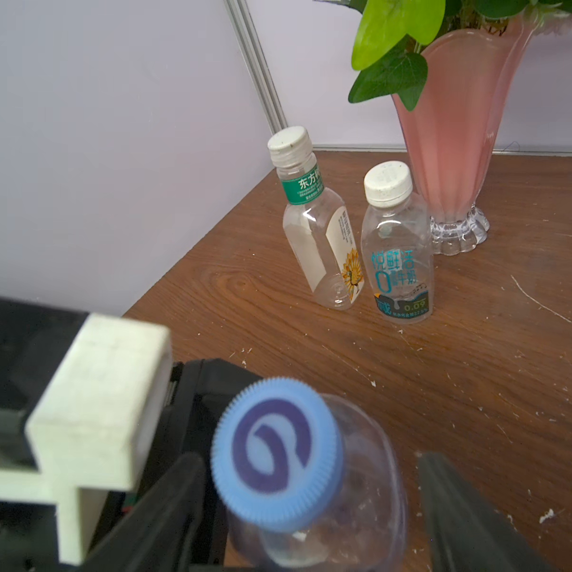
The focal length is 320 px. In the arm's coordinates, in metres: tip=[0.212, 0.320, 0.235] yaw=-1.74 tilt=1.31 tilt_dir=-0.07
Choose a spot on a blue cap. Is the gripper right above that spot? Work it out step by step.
Blue cap: pixel (277, 445)
Spot straight below the gripper: (299, 471)
Error right in the picture ≈ 0.005 m, ignoring height (the point only appears left of the landing spot because of the viewpoint)
Error up in the picture ≈ -0.005 m, ignoring height (the point only appears above the landing spot because of the viewpoint)
Picture right, in the arm's axes = (cos(yaw), sin(yaw)) = (cos(-1.74), sin(-1.74)) = (-0.168, -0.986)
Picture up, in the arm's axes = (-sin(yaw), cos(yaw)) = (0.986, -0.168)
Move = error right * picture right + error up * picture up = 0.005 * (-0.168, -0.986) + (-0.005) * (0.986, -0.168) = (-0.006, -0.004) m
Target = tip + move = (0.212, 0.320) + (-0.006, -0.004) = (0.206, 0.316) m
Distance to move = sqrt((-0.006)^2 + (-0.004)^2) = 0.007 m
Lined up (within 0.02 m)? 0.007 < 0.02, so yes
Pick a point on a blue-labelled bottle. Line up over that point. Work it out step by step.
Blue-labelled bottle: pixel (302, 425)
Spot straight below the gripper: (299, 471)
Error right in the picture ≈ 0.011 m
Error up in the picture ≈ -0.002 m
Picture right, in the arm's axes = (cos(yaw), sin(yaw)) = (cos(-1.74), sin(-1.74)) = (-0.168, -0.986)
Picture up, in the arm's axes = (-sin(yaw), cos(yaw)) = (0.986, -0.168)
Move = error right * picture right + error up * picture up = 0.011 * (-0.168, -0.986) + (-0.002) * (0.986, -0.168) = (-0.004, -0.011) m
Target = tip + move = (0.212, 0.320) + (-0.004, -0.011) = (0.208, 0.309) m
Distance to move = sqrt((-0.004)^2 + (-0.011)^2) = 0.012 m
Lined up already (within 0.02 m)? 0.012 < 0.02, so yes
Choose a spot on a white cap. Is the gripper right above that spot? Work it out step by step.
White cap: pixel (388, 179)
Spot straight below the gripper: (299, 471)
Error right in the picture ≈ 0.065 m
Error up in the picture ≈ 0.234 m
Picture right, in the arm's axes = (cos(yaw), sin(yaw)) = (cos(-1.74), sin(-1.74)) = (-0.168, -0.986)
Picture up, in the arm's axes = (-sin(yaw), cos(yaw)) = (0.986, -0.168)
Move = error right * picture right + error up * picture up = 0.065 * (-0.168, -0.986) + 0.234 * (0.986, -0.168) = (0.220, -0.103) m
Target = tip + move = (0.212, 0.320) + (0.220, -0.103) = (0.432, 0.217) m
Distance to move = sqrt(0.220^2 + (-0.103)^2) = 0.243 m
Lined up (within 0.02 m)? 0.243 >= 0.02, so no
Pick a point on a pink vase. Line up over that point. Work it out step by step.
Pink vase: pixel (451, 124)
Spot straight below the gripper: (299, 471)
Error right in the picture ≈ 0.135 m
Error up in the picture ≈ 0.286 m
Picture right, in the arm's axes = (cos(yaw), sin(yaw)) = (cos(-1.74), sin(-1.74)) = (-0.168, -0.986)
Picture up, in the arm's axes = (-sin(yaw), cos(yaw)) = (0.986, -0.168)
Move = error right * picture right + error up * picture up = 0.135 * (-0.168, -0.986) + 0.286 * (0.986, -0.168) = (0.259, -0.181) m
Target = tip + move = (0.212, 0.320) + (0.259, -0.181) = (0.471, 0.139) m
Distance to move = sqrt(0.259^2 + (-0.181)^2) = 0.316 m
Lined up already (within 0.02 m)? 0.316 >= 0.02, so no
